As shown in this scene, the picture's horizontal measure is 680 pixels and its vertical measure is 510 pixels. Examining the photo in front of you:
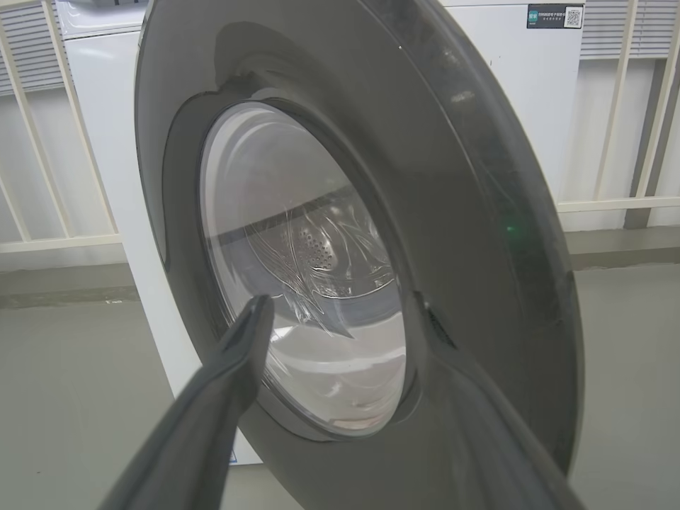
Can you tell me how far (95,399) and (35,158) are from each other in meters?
1.05

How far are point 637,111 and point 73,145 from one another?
2323mm

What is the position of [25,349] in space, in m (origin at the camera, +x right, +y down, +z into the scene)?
(-1.059, 0.317, 1.107)

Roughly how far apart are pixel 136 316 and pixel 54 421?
498 millimetres

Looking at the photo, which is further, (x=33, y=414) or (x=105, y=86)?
(x=33, y=414)

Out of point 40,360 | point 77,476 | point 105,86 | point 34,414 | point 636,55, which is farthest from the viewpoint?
point 636,55

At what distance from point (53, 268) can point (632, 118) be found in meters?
2.68

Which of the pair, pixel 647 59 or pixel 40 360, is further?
pixel 647 59

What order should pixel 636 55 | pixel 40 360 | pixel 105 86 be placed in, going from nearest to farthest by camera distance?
pixel 105 86
pixel 40 360
pixel 636 55

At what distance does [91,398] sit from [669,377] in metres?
1.44

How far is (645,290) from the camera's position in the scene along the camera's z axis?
1.17m

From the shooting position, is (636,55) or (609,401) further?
(636,55)

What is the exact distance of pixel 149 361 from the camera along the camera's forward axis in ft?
3.27

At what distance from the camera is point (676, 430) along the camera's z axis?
2.096 feet

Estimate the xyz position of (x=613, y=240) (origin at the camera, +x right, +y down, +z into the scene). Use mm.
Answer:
(1183, -63, 1457)

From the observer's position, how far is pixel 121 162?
1.412ft

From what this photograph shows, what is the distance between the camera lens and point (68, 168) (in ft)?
4.43

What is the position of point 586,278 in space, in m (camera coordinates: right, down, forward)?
(0.947, 0.089, 1.295)

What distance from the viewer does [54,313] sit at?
1345 millimetres

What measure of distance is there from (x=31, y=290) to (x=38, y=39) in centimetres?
93.8

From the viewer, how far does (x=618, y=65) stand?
1258mm

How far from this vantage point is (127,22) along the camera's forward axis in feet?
1.27

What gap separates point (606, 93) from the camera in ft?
4.55
